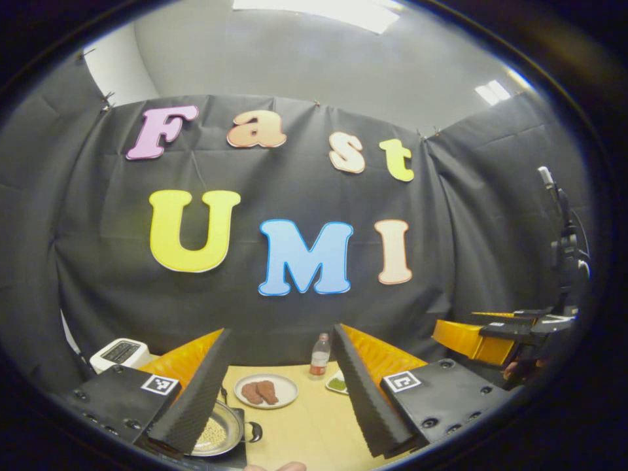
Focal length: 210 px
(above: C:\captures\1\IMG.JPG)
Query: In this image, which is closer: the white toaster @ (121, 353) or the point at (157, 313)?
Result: white toaster @ (121, 353)
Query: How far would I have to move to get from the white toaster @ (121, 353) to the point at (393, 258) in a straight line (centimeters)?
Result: 109
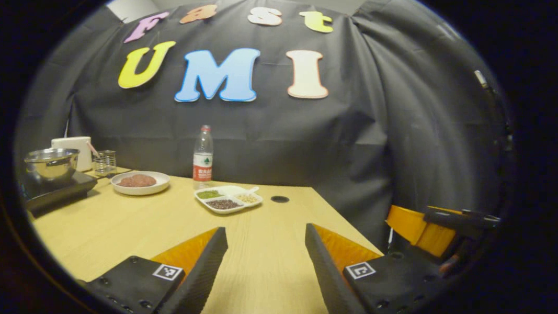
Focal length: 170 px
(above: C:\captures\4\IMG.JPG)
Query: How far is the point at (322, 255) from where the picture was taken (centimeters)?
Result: 9
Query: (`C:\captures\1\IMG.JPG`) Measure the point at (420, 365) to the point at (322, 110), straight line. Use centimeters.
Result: 108
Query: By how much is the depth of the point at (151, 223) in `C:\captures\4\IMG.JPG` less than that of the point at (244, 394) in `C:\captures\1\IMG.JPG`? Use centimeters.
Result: 22
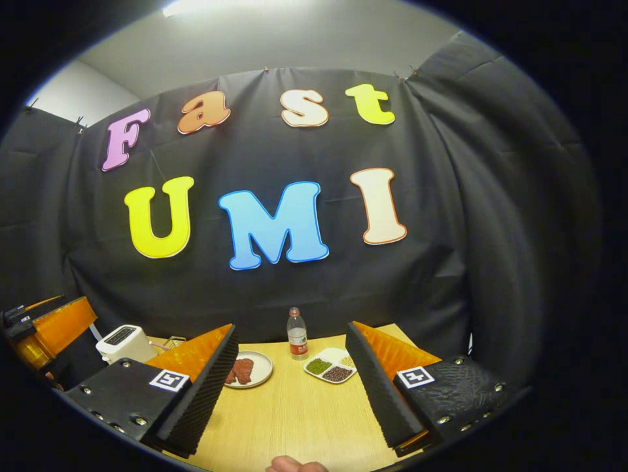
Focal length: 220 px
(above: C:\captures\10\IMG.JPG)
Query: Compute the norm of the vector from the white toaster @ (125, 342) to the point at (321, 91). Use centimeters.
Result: 127
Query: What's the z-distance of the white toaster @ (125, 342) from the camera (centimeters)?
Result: 36
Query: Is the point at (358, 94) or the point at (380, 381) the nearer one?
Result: point at (380, 381)
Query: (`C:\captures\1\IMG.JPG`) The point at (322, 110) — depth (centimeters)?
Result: 85
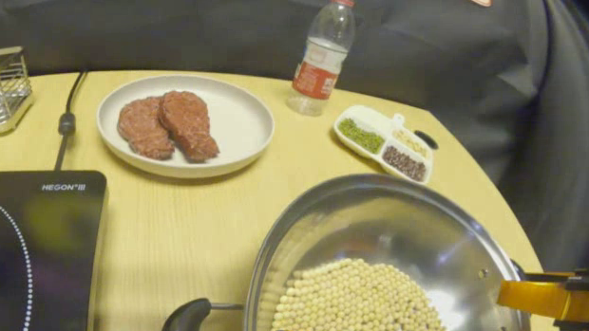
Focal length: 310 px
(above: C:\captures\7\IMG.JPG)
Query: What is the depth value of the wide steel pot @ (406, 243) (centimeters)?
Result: 29
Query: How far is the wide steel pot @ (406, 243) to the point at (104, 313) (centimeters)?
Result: 28
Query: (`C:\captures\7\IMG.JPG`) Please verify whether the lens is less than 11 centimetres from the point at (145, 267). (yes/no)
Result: No.
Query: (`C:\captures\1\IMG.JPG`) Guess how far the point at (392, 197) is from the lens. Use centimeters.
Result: 90
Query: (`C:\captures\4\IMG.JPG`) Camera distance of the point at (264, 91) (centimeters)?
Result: 60
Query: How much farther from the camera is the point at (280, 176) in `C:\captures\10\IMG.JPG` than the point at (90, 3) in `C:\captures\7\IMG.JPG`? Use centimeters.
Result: 35
